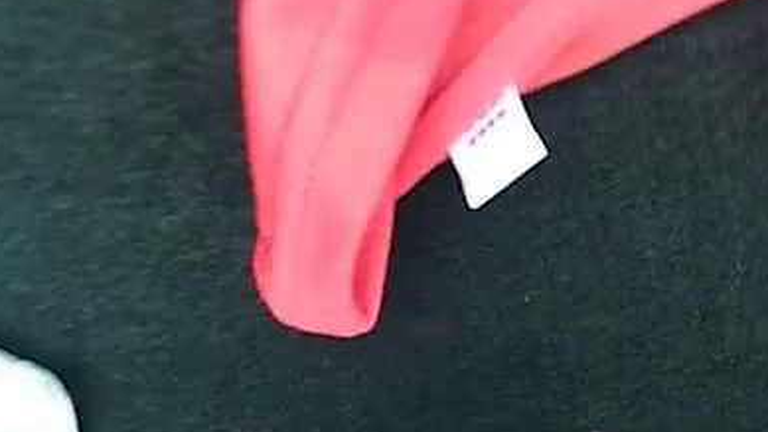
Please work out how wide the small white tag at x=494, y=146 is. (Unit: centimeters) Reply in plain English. For the small white tag at x=494, y=146, the width is 1.6 cm.
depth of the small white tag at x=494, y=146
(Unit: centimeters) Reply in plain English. The small white tag at x=494, y=146 has a depth from the camera of 16.6 cm.
